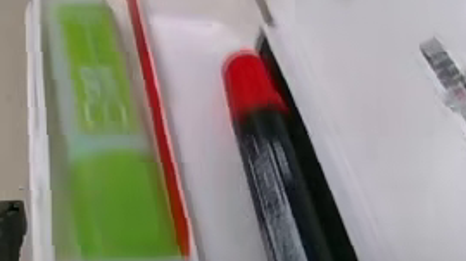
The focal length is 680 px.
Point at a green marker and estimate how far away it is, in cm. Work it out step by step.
Pixel: (114, 178)
Edges: (64, 140), (142, 123)
Apparent size = √((142 − 64)² + (140 − 123)²) = 80 px
Actual size ≈ 2.5 cm
Depth = focal length × actual size / apparent size = 680 × 2.5 / 80 = 21.2 cm
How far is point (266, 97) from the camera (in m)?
0.237
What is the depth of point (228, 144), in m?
0.237
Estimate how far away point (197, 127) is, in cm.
24.1
